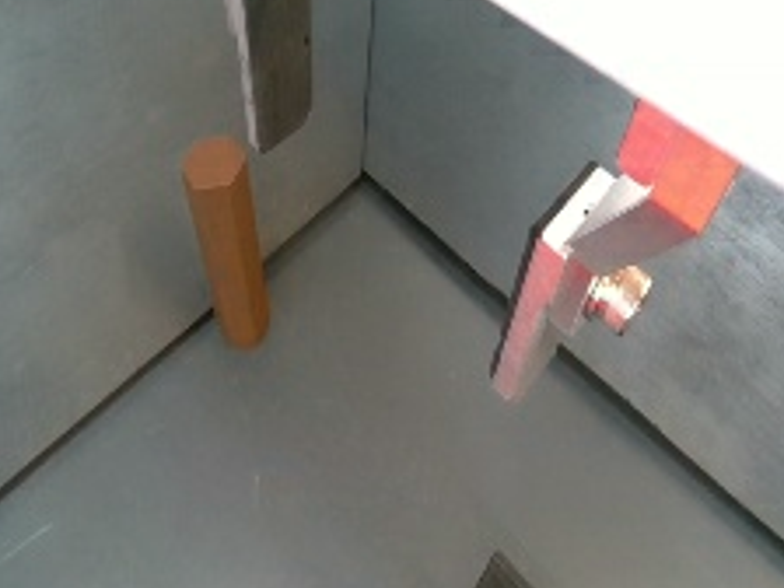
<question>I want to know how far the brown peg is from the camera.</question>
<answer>About 11.5 inches</answer>
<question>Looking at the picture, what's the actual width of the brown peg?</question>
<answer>About 1.2 inches</answer>
